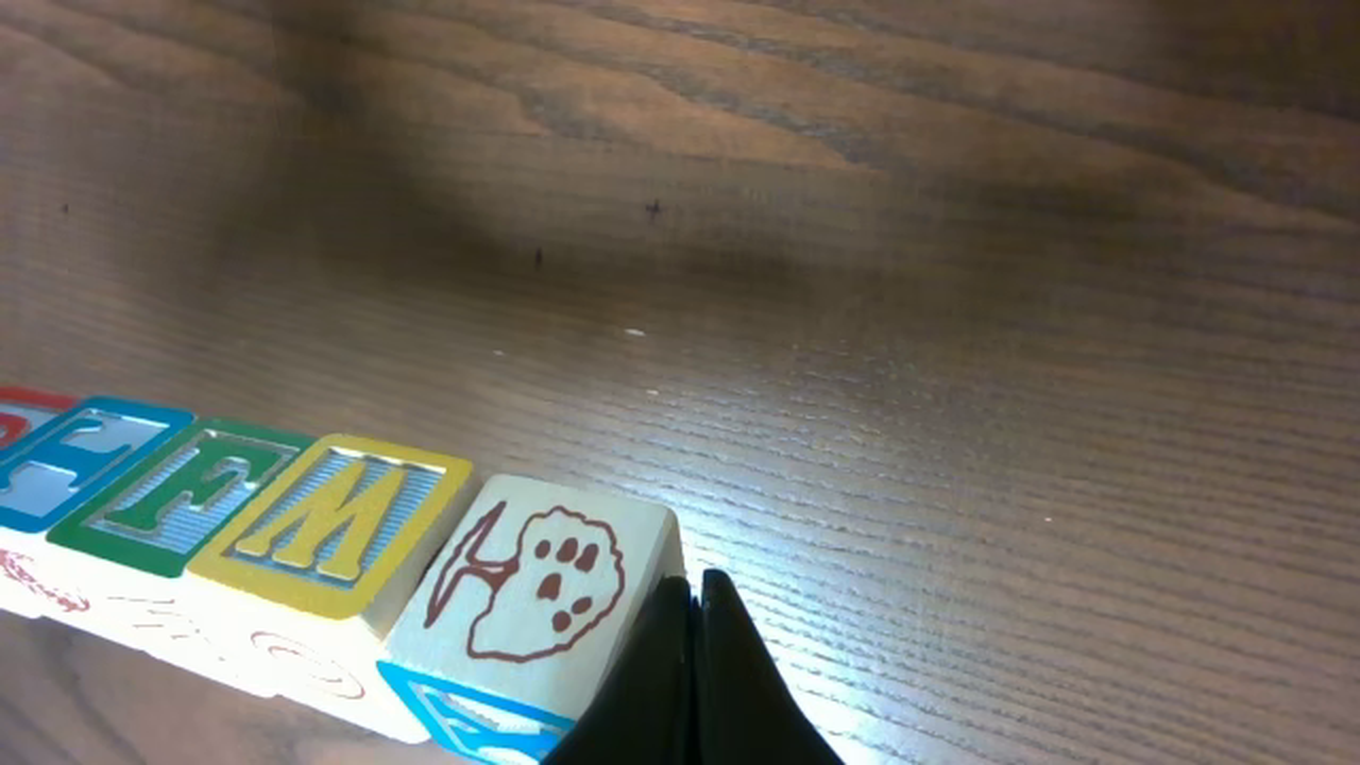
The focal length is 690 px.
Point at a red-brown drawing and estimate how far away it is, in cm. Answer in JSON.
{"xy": [559, 581], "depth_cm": 9.1}
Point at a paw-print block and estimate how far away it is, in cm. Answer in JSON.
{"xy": [506, 636], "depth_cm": 8.6}
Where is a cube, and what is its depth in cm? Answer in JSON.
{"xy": [309, 566], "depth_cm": 9.4}
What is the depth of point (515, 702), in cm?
8.1
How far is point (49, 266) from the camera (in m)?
0.26
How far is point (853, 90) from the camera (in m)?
0.18
